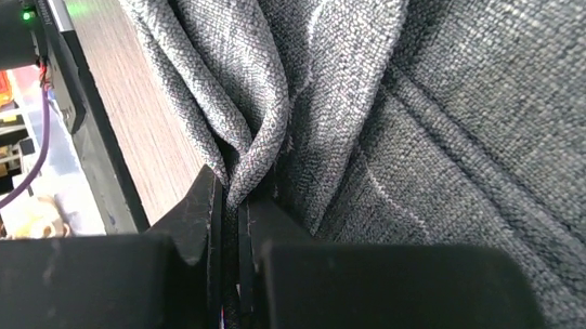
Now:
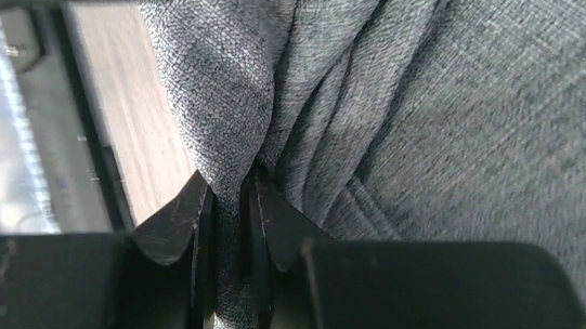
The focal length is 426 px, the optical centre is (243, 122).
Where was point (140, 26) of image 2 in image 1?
[124, 70]
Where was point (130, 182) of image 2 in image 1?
[147, 205]
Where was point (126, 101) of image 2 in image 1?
[130, 134]
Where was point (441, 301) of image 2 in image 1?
on the gripper
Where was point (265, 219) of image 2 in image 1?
on the gripper
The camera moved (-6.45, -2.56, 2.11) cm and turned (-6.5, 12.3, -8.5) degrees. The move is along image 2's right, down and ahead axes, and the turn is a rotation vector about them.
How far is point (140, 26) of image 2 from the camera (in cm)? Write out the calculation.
In image 1: (124, 70)
Lens distortion: small
With the camera's turn undone = (124, 70) rotated by (6.5, -12.3, 8.5) degrees = (28, -13)
Parallax in x = 28 − 140 = -112 px
Pixels from centre = 28 − 243 = -215 px
Depth = (focal length × move right − pixels from centre × move ahead) ÷ parallax = (426 × (-6.45) − (-215) × 2.11) ÷ (-112) = (-2747.7 − (-453.65)) ÷ (-112) = -2294.05 ÷ (-112) = 20.5 cm
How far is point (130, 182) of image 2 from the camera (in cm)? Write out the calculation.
In image 1: (147, 205)
Lens distortion: small
With the camera's turn undone = (147, 205) rotated by (6.5, -12.3, 8.5) degrees = (38, 137)
Parallax in x = 38 − 130 = -92 px
Pixels from centre = 38 − 243 = -205 px
Depth = (focal length × move right − pixels from centre × move ahead) ÷ parallax = (426 × (-6.45) − (-205) × 2.11) ÷ (-92) = (-2747.7 − (-432.55)) ÷ (-92) = -2315.15 ÷ (-92) = 25.2 cm
